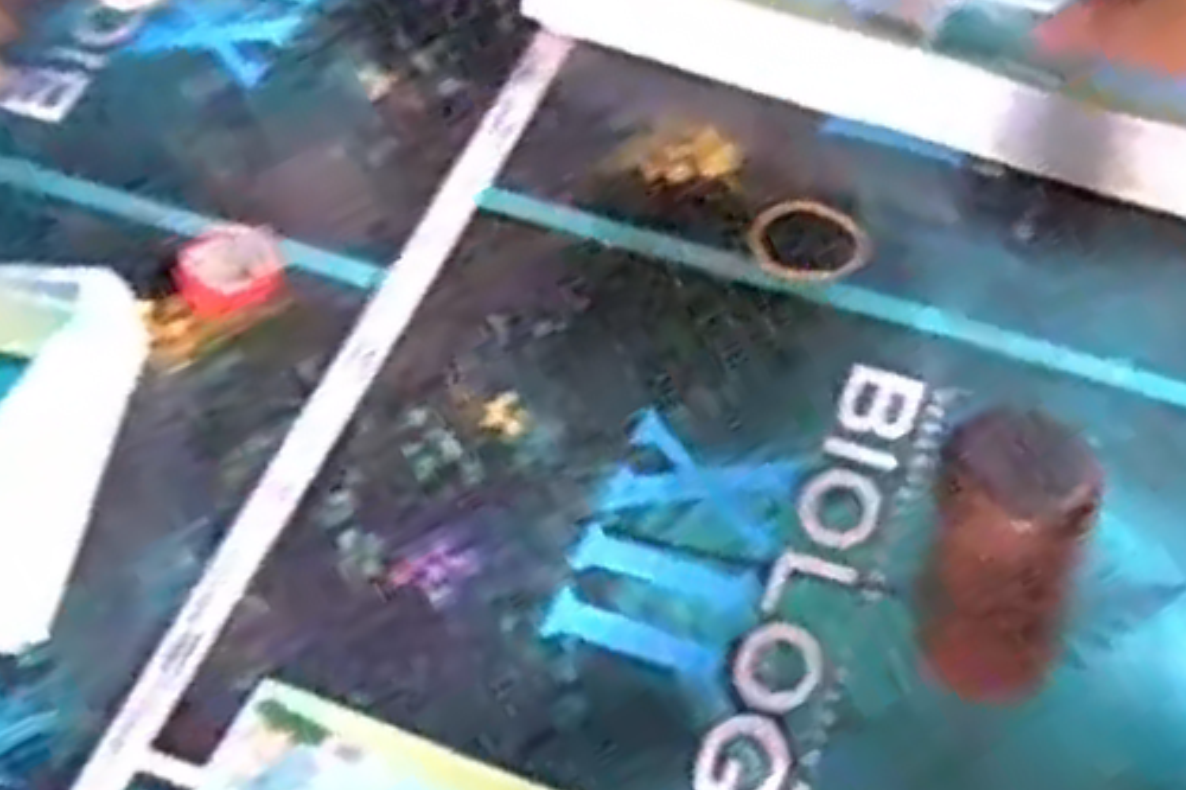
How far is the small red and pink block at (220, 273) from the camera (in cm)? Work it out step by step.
Endpoints: (169, 274), (285, 273)
Real size: about 3.9 cm
Size in pixels = sqrt((285 - 169)^2 + (274 - 273)^2) = 116 px
Focal length: about 1710 px
Distance from the camera = focal length * real size / size in pixels = 1710 * 3.9 / 116 = 57.5 cm
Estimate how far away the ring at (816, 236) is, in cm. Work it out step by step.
Endpoints: (747, 239), (868, 239)
Real size: about 4.2 cm
Size in pixels = 868 - 747 = 121 px
Distance from the camera = focal length * real size / size in pixels = 1710 * 4.2 / 121 = 59.4 cm
